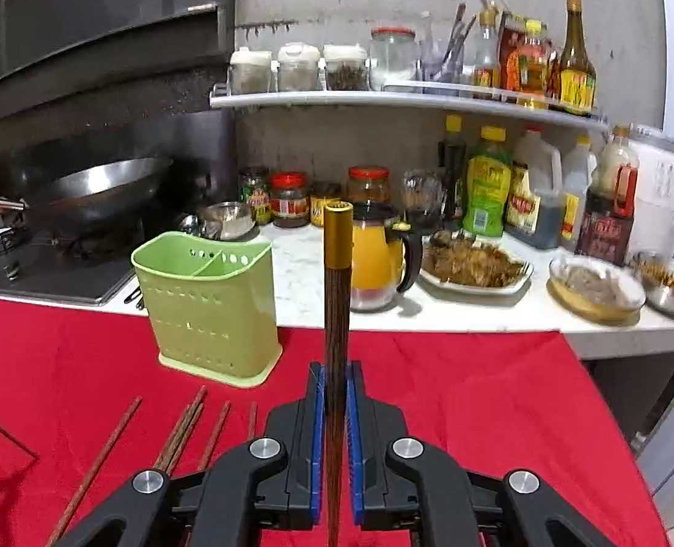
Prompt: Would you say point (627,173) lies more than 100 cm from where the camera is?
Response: No

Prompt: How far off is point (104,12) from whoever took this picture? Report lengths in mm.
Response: Roughly 593 mm

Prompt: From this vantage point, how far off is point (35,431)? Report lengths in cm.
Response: Roughly 27.7 cm

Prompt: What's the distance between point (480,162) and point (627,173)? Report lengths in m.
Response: Roughly 0.309 m

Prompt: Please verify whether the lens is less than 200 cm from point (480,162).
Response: Yes

